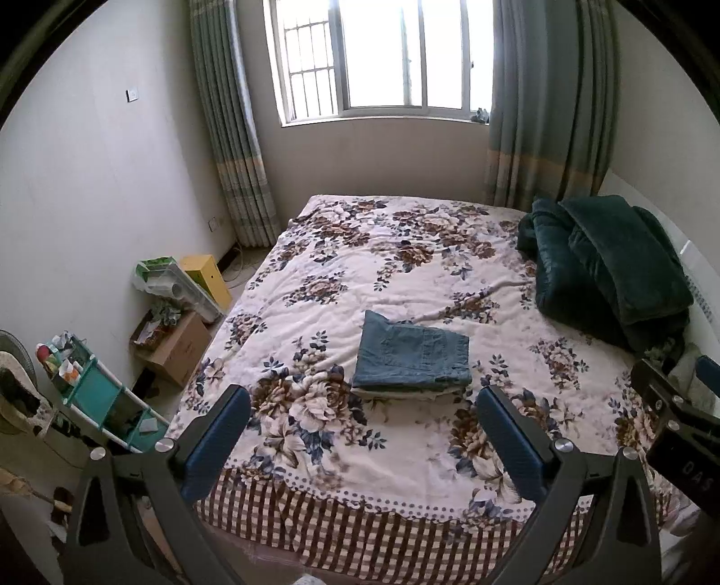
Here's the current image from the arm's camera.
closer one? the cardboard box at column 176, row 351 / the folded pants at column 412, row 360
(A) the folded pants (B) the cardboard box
(A) the folded pants
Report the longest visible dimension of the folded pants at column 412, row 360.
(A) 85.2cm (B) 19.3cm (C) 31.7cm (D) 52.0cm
(C) 31.7cm
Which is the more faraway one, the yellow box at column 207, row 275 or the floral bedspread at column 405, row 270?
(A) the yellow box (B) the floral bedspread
(A) the yellow box
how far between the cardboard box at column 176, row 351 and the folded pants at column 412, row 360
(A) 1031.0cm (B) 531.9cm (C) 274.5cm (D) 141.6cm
(D) 141.6cm
